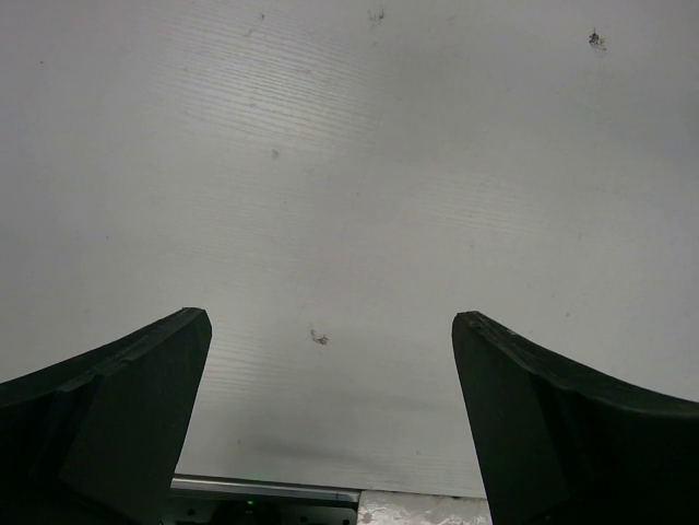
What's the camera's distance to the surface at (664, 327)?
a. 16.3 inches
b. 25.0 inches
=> a. 16.3 inches
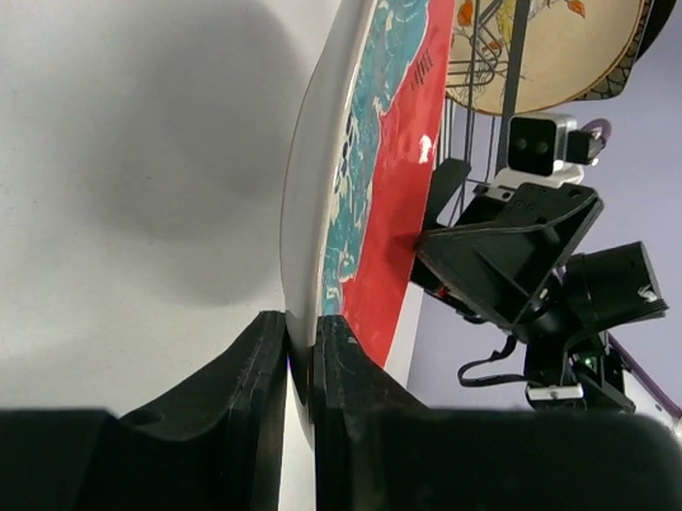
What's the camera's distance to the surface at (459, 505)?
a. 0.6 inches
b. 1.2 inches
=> b. 1.2 inches
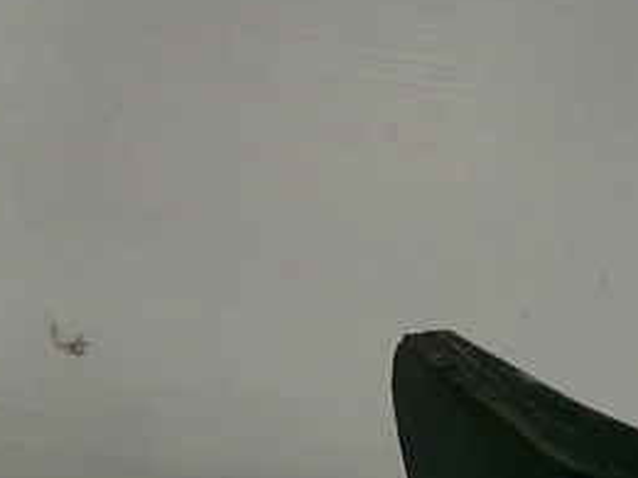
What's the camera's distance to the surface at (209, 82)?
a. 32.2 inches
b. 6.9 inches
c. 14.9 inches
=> c. 14.9 inches
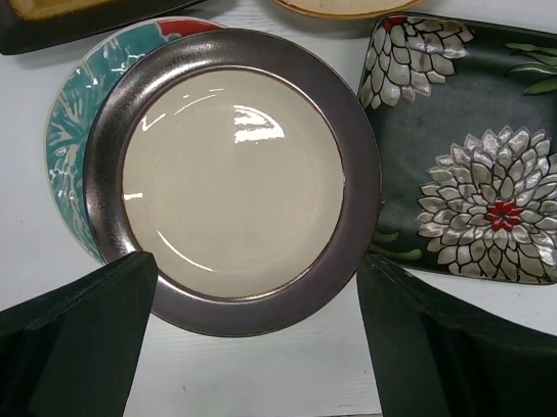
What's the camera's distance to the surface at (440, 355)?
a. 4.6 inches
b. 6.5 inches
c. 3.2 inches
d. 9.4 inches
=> c. 3.2 inches
